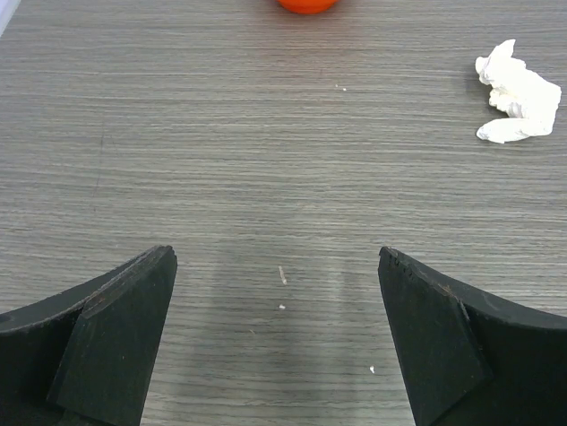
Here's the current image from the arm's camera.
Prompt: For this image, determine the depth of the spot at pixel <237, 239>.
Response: The range from the camera to the spot at pixel <237, 239> is 20.8cm.

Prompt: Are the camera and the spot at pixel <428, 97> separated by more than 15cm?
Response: Yes

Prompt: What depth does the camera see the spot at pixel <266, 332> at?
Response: The spot at pixel <266, 332> appears at a camera distance of 18.4cm.

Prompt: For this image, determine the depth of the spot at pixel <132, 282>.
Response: As far as I can tell, the spot at pixel <132, 282> is 10.7cm from the camera.

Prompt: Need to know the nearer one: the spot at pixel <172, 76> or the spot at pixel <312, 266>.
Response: The spot at pixel <172, 76> and the spot at pixel <312, 266> differ in depth, and the closer of them is the spot at pixel <312, 266>.

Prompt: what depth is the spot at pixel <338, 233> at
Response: Looking through the camera, the spot at pixel <338, 233> is about 20.8cm away.

